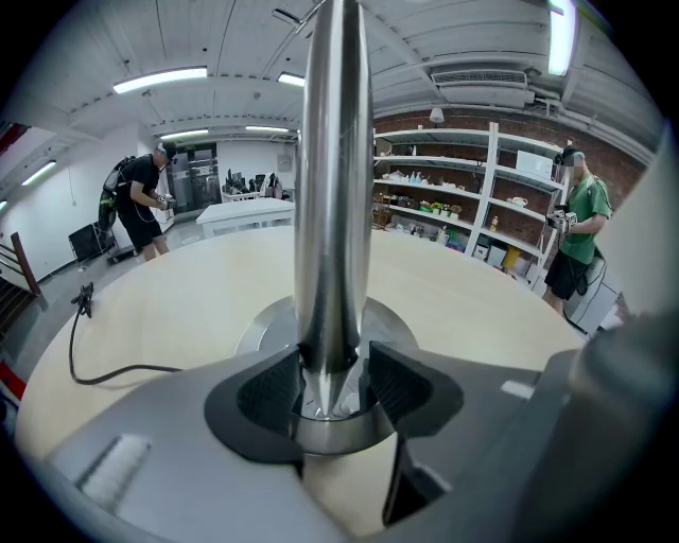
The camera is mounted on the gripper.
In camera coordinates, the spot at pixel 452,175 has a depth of 2.14 meters.
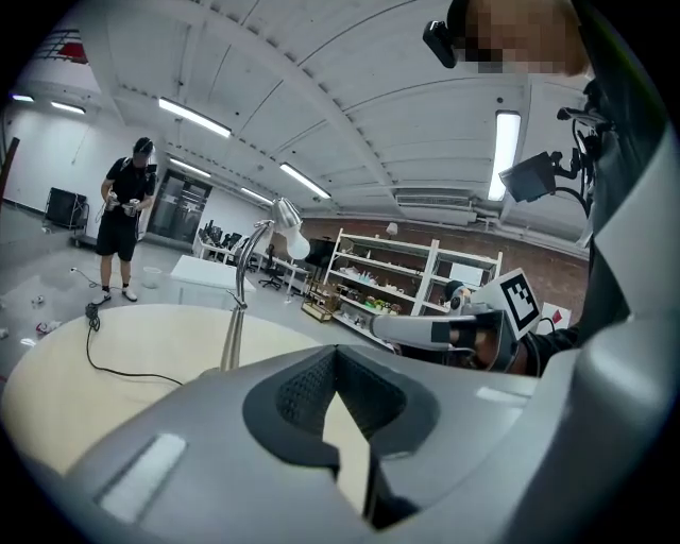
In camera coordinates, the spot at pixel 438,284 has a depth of 2.70 meters.
